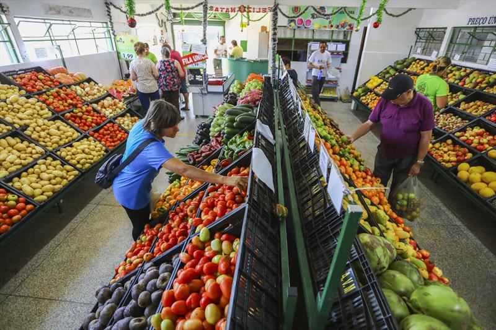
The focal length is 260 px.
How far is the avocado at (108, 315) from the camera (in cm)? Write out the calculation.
Endpoints: (113, 303), (101, 324)
Physical span ~ 15.3 cm
Apparent span = sqrt((113 - 101)**2 + (324 - 303)**2) = 24 px
Distance from the camera = focal length * physical span / apparent span = 260 * 15.3 / 24 = 165.8 cm
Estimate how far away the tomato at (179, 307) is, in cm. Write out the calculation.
Endpoints: (170, 308), (187, 308)
Physical span ~ 8.4 cm
Apparent span = 187 - 170 = 17 px
Distance from the camera = focal length * physical span / apparent span = 260 * 8.4 / 17 = 128.5 cm
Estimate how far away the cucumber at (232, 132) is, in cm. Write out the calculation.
Endpoints: (224, 130), (239, 132)
Physical span ~ 19.0 cm
Apparent span = sqrt((239 - 224)**2 + (132 - 130)**2) = 15 px
Distance from the camera = focal length * physical span / apparent span = 260 * 19.0 / 15 = 329.3 cm
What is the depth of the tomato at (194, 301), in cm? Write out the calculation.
Endpoints: (193, 292), (193, 309)
Physical span ~ 8.3 cm
Apparent span = 309 - 292 = 17 px
Distance from the camera = focal length * physical span / apparent span = 260 * 8.3 / 17 = 126.9 cm
